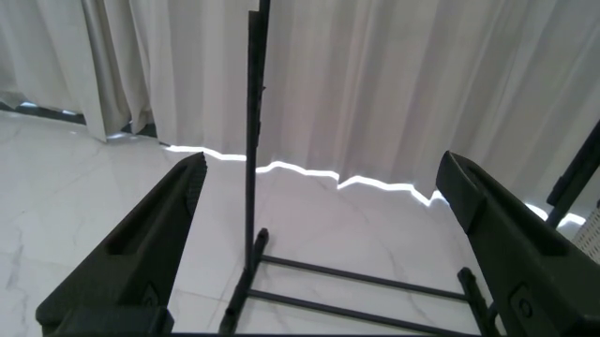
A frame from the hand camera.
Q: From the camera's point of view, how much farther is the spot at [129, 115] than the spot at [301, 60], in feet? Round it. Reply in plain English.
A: 1 ft behind.
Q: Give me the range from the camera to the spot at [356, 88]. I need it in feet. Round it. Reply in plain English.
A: Approximately 4 ft.
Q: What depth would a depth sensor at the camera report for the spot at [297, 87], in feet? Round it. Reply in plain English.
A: The camera is 5 ft from the spot at [297, 87].
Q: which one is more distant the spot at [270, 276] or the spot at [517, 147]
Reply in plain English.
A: That would be the spot at [517, 147].
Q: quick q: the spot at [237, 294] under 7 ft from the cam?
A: Yes
